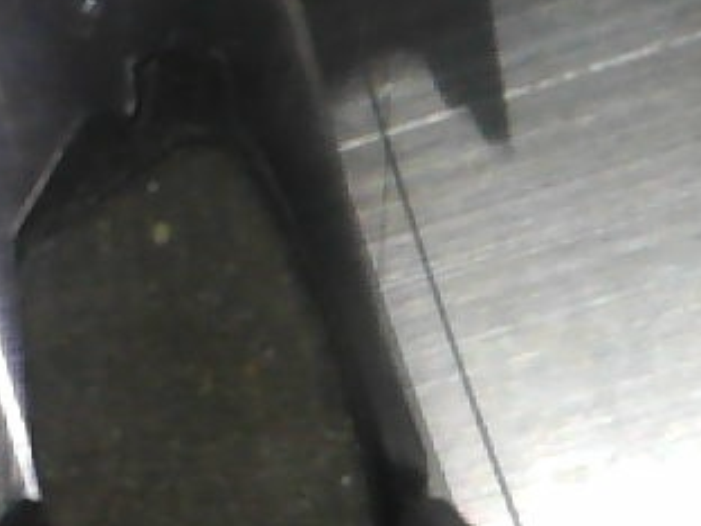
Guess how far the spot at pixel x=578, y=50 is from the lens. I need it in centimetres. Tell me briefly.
The range from the camera to the spot at pixel x=578, y=50 is 13.4 centimetres.
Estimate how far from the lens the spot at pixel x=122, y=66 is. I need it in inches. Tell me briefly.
Measured from the camera, the spot at pixel x=122, y=66 is 5.0 inches away.
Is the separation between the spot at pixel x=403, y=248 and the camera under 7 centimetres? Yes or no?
no
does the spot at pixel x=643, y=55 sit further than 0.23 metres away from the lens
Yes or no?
no
